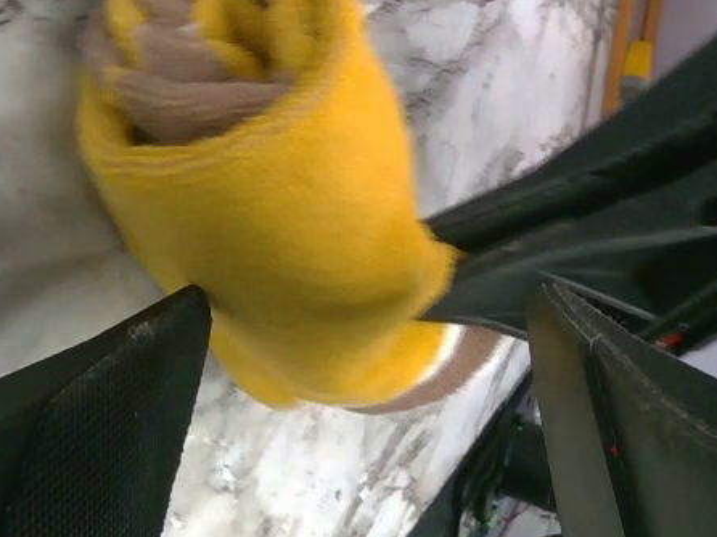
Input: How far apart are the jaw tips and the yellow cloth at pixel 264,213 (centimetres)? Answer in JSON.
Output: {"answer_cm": 3.6}
